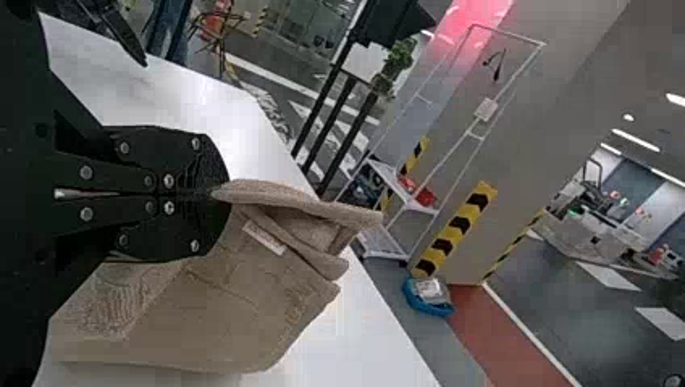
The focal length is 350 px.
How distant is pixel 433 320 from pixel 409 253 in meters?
0.499

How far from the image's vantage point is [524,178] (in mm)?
2214

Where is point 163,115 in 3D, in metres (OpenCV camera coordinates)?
(-0.360, -0.151, 0.683)

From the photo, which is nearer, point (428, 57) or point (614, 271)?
point (428, 57)

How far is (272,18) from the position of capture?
7392 mm

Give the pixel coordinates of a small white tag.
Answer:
(264, 237)

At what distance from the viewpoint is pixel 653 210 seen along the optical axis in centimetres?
877.7

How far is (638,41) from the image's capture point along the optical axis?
1.911m

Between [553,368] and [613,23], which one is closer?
[613,23]

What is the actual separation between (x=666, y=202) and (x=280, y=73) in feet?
31.741

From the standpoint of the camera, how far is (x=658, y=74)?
219.8 cm

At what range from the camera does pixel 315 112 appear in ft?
8.274

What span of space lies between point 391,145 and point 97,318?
8.836ft

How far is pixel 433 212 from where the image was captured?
7.499 feet

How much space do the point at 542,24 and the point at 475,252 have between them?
1508mm

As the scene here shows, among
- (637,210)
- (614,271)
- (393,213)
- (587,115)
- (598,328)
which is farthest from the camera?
(637,210)

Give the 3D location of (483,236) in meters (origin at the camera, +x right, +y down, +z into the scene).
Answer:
(0.941, 0.307, 2.420)

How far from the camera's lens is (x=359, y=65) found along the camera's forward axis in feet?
29.949
